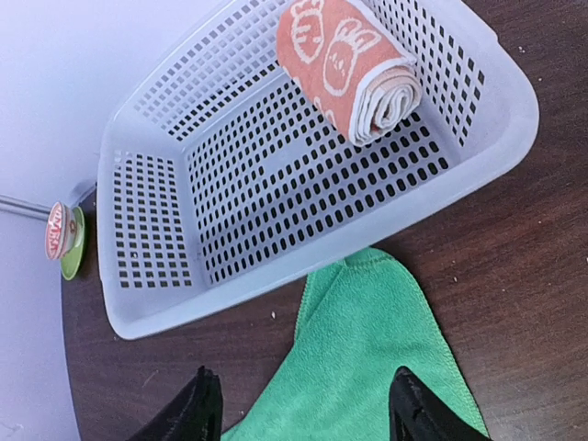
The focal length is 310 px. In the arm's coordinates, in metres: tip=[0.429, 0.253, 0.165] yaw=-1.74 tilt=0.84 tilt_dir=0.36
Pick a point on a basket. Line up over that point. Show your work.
Basket: pixel (233, 193)
Going straight down, the gripper lands at: (399, 336)
Error right in the picture ≈ -0.156 m
Error up in the picture ≈ 0.141 m
Picture right, in the arm's axes = (cos(yaw), sin(yaw)) = (cos(-1.74), sin(-1.74)) = (-0.168, -0.986)
Picture up, in the arm's axes = (-sin(yaw), cos(yaw)) = (0.986, -0.168)
Move = error right × picture right + error up × picture up = -0.156 × (-0.168, -0.986) + 0.141 × (0.986, -0.168) = (0.165, 0.130) m
New position = tip + move = (0.429, 0.253) + (0.165, 0.130) = (0.594, 0.383) m
Distance to move = √(0.165² + 0.130²) = 0.210 m
Lined up before moving (within 0.02 m)? 0.210 ≥ 0.02, so no
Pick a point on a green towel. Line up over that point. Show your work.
Green towel: pixel (366, 323)
Going straight down, the gripper lands at: (399, 336)
Error right in the picture ≈ -0.026 m
Error up in the picture ≈ 0.012 m
Picture right, in the arm's axes = (cos(yaw), sin(yaw)) = (cos(-1.74), sin(-1.74)) = (-0.168, -0.986)
Picture up, in the arm's axes = (-sin(yaw), cos(yaw)) = (0.986, -0.168)
Move = error right × picture right + error up × picture up = -0.026 × (-0.168, -0.986) + 0.012 × (0.986, -0.168) = (0.016, 0.024) m
New position = tip + move = (0.429, 0.253) + (0.016, 0.024) = (0.445, 0.277) m
Distance to move = √(0.016² + 0.024²) = 0.029 m
Lined up before moving (within 0.02 m)? 0.029 ≥ 0.02, so no
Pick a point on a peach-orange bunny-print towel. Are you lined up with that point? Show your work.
Peach-orange bunny-print towel: pixel (347, 63)
Going straight down, the gripper lands at: (399, 336)
Error right in the picture ≈ 0.000 m
Error up in the picture ≈ 0.192 m
Picture right, in the arm's axes = (cos(yaw), sin(yaw)) = (cos(-1.74), sin(-1.74)) = (-0.168, -0.986)
Picture up, in the arm's axes = (-sin(yaw), cos(yaw)) = (0.986, -0.168)
Move = error right × picture right + error up × picture up = 0.000 × (-0.168, -0.986) + 0.192 × (0.986, -0.168) = (0.189, -0.032) m
New position = tip + move = (0.429, 0.253) + (0.189, -0.032) = (0.618, 0.221) m
Distance to move = √(0.189² + (-0.032)²) = 0.192 m
Lined up (within 0.02 m)? 0.192 ≥ 0.02, so no
